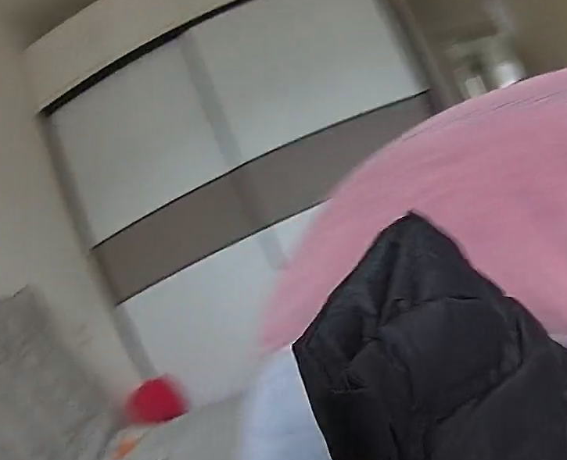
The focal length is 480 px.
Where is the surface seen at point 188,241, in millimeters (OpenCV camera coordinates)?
(-428, 40, 2165)

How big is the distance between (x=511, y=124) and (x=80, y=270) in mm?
2028

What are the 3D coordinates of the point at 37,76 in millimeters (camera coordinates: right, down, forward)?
(-1301, -869, 2216)

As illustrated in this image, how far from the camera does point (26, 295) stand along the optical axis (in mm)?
1514

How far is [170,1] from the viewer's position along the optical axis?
2.18 meters

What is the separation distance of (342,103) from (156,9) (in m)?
1.06

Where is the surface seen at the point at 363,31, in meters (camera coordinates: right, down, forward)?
(0.319, -0.950, 2.123)

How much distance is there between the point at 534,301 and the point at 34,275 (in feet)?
6.00

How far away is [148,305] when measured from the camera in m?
2.17

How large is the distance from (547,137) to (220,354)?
1.97m

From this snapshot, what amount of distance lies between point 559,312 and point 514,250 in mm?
60

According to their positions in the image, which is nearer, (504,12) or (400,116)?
(400,116)

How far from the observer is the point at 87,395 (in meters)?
1.45

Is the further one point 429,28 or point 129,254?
point 429,28

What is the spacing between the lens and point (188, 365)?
214.7cm

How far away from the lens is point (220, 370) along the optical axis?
213.7 centimetres

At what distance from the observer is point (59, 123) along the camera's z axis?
2.23m

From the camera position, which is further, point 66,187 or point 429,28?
point 429,28

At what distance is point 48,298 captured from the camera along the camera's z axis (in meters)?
1.75

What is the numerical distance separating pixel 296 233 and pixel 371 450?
79.49 inches

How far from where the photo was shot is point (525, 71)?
2.54 m
